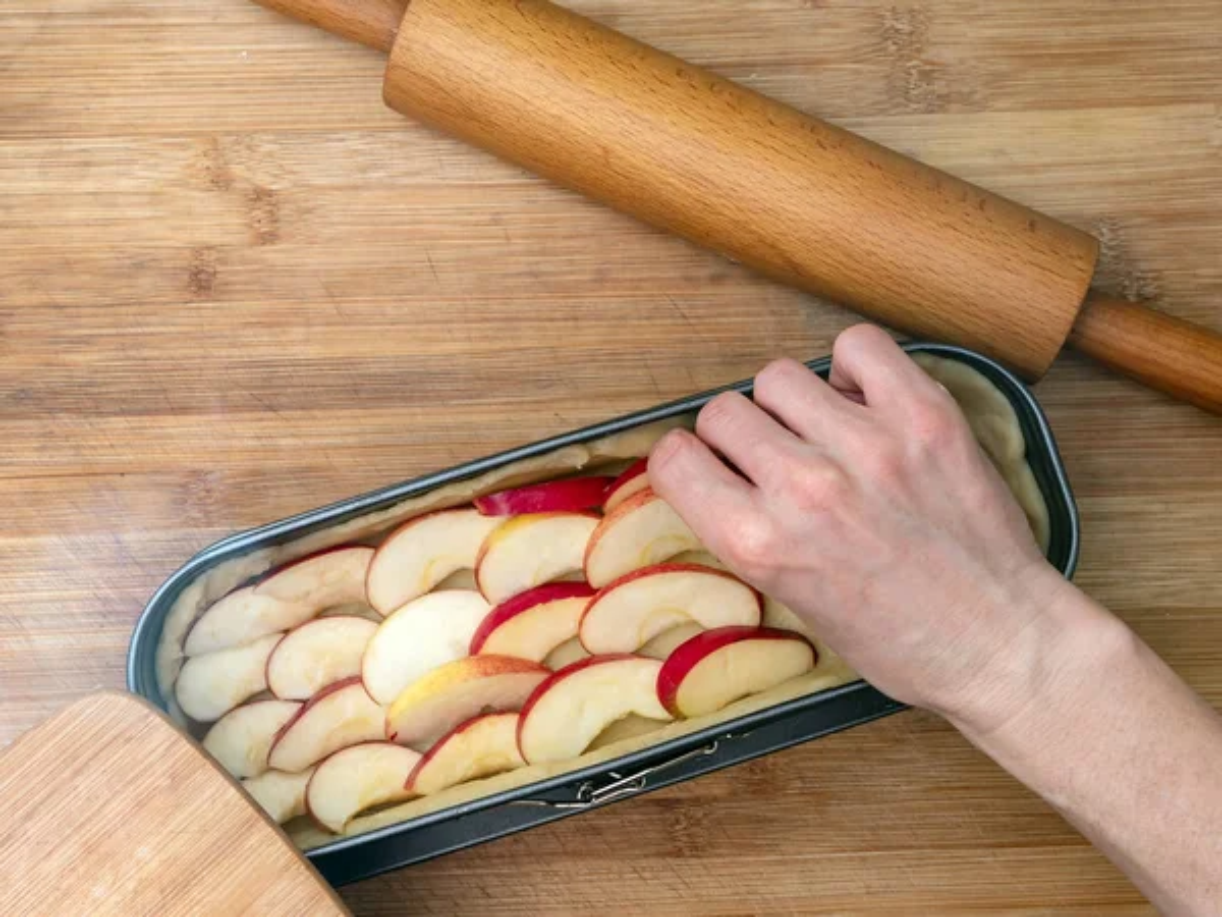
Can you estimate how long the pastry dough is? A rough figure will do.
28 cm.

Which is physically bigger? the metal loaf pan located at <618, 769> or the metal clasp on pan located at <624, 781>
The metal loaf pan.

To grasp the metal loaf pan located at <618, 769>, what opening width is needed? A rough figure will do.
11 cm.

how far is it the metal loaf pan located at <618, 769> to the metal clasp on pan located at <624, 781>
A rough figure will do.
1 cm.

I'd like the real length of the apple slice located at <282, 600>, please. A rough figure will do.
6 cm.

Judging by the image, how wide do you think the pastry dough is? A rough figure will do.
9 cm.

